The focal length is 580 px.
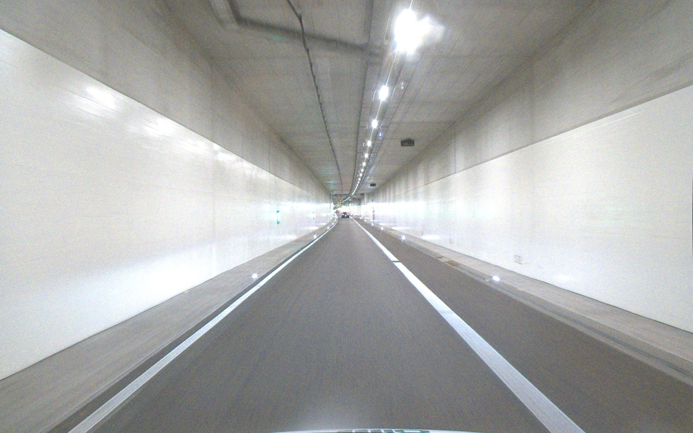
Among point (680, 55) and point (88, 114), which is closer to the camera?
point (88, 114)

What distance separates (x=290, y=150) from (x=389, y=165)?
13.5 m

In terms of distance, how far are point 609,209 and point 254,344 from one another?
21.1 ft

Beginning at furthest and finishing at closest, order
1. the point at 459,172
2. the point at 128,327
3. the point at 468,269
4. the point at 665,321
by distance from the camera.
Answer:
the point at 459,172 → the point at 468,269 → the point at 665,321 → the point at 128,327

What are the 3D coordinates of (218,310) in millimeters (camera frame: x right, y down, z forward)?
(-2101, 1465, 9163)

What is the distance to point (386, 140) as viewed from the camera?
2863 centimetres

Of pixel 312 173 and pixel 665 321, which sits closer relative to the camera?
pixel 665 321

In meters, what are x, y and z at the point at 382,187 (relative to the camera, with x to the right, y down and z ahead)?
(3.83, -3.12, 74.15)

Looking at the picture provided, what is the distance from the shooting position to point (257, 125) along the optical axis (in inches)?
808

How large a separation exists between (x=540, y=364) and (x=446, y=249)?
63.0 feet

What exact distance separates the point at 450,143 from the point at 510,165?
939cm

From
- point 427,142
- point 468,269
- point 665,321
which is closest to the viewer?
point 665,321

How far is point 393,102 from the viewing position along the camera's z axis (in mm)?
18427

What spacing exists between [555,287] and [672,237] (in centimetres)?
439

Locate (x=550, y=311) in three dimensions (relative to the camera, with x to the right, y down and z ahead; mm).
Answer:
(3267, 1539, 9590)

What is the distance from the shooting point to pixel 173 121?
34.1ft

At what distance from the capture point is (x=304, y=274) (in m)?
14.9

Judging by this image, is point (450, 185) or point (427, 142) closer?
point (450, 185)

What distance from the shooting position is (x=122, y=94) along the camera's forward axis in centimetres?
806

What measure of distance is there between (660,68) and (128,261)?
310 inches

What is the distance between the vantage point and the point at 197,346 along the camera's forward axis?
6.70m

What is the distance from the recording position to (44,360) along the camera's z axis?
587 centimetres

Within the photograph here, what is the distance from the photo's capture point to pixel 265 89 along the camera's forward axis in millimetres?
16778
